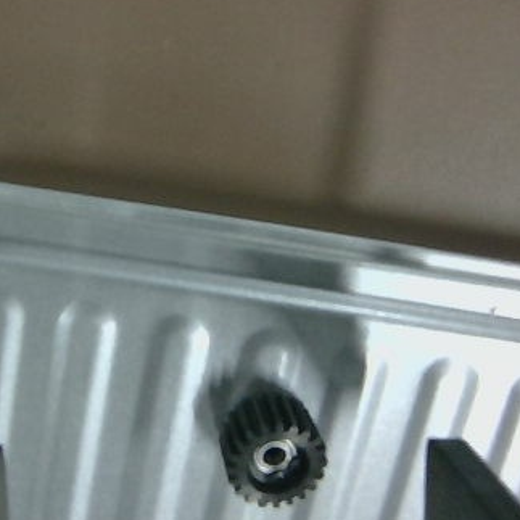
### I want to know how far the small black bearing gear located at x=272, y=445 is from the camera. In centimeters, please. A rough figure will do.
I'd say 16cm.

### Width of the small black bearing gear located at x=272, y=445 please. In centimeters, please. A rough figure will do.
Best guess: 2cm.

